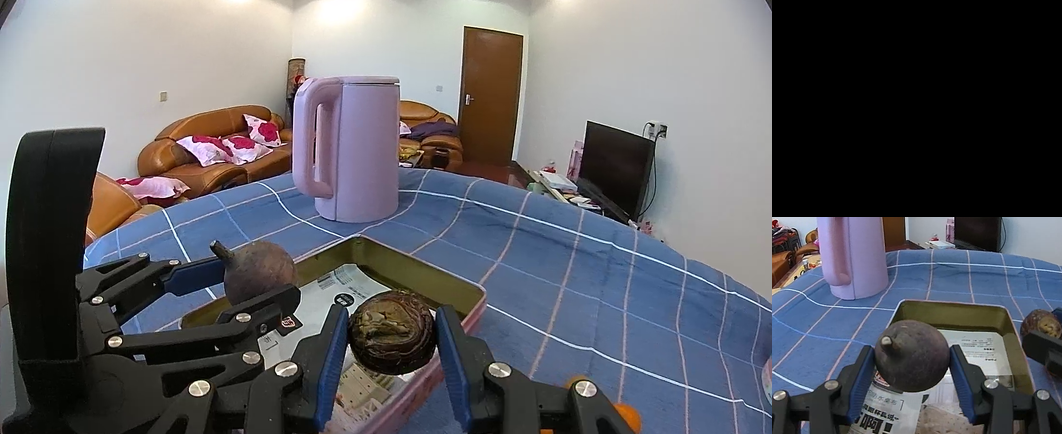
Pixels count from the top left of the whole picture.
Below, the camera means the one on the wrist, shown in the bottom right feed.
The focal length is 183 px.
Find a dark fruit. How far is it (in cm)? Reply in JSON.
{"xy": [912, 355], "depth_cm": 9.6}
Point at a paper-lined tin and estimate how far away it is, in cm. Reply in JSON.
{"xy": [1006, 317], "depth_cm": 21.3}
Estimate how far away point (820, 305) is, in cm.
33.4
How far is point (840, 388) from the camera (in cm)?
7.3
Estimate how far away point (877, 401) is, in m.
0.156
